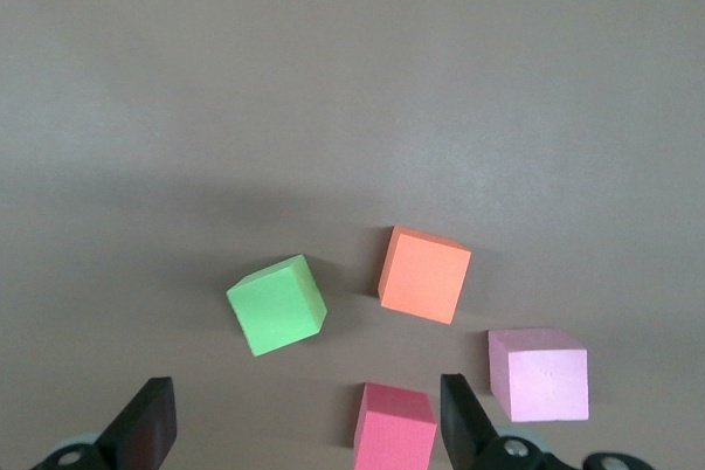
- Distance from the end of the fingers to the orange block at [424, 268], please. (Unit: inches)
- It's 8.5 in.
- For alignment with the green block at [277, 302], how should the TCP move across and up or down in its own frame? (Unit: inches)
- It's 1.5 in to the left and 1.3 in down in the gripper's frame.
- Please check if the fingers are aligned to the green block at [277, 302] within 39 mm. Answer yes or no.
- no
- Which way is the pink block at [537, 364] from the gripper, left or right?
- Looks like right.
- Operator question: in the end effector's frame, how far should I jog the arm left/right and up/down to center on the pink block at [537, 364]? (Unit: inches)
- To center the pink block at [537, 364] on the tool axis, the gripper moves 6.8 in to the right and 3.2 in down.
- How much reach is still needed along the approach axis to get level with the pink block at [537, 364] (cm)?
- Roughly 18.9 cm ahead of the tips.
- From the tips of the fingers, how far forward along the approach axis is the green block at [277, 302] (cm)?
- Approximately 20.4 cm.
